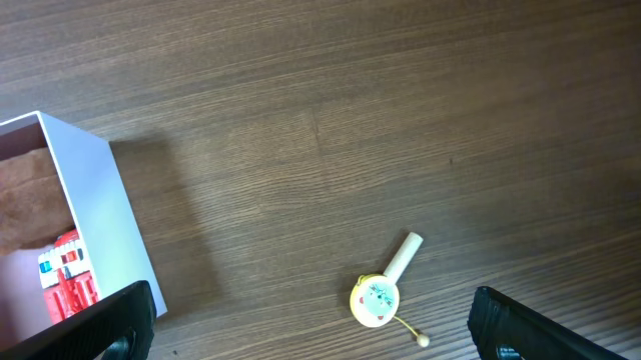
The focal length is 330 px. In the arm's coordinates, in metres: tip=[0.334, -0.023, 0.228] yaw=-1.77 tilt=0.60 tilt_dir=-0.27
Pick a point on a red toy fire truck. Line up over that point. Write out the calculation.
Red toy fire truck: at (65, 274)
Spot straight below the gripper: (306, 252)
Error right in the image ~ -0.193 m
Error up in the image ~ -0.015 m
Image right, in the arm's axes = (cos(yaw), sin(yaw)) = (cos(-1.77), sin(-1.77)) = (-0.198, -0.980)
Image up, in the arm's axes = (-sin(yaw), cos(yaw)) = (0.980, -0.198)
Move = error right * image right + error up * image up = -0.193 * (-0.198, -0.980) + (-0.015) * (0.980, -0.198) = (0.024, 0.192) m
Goal = tip + move = (0.334, -0.023) + (0.024, 0.192) = (0.358, 0.169) m
Length of the move = sqrt(0.024**2 + 0.192**2) = 0.193 m
Lined up before moving (within 0.02 m)? 0.193 >= 0.02, so no
